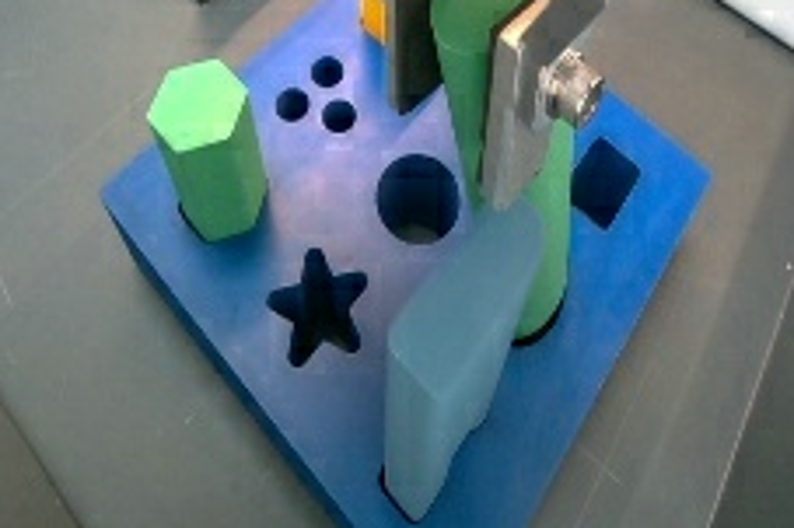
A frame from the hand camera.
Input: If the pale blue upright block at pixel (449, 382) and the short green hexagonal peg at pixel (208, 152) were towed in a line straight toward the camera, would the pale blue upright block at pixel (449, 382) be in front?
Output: yes
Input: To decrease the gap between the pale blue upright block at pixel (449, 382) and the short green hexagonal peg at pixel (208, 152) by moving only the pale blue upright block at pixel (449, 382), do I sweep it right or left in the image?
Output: left
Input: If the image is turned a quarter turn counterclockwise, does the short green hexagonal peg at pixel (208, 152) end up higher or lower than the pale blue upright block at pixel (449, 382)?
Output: lower
